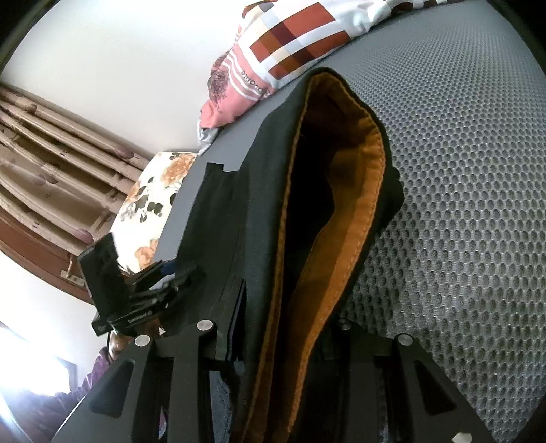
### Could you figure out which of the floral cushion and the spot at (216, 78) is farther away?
the floral cushion

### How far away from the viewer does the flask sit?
no flask visible

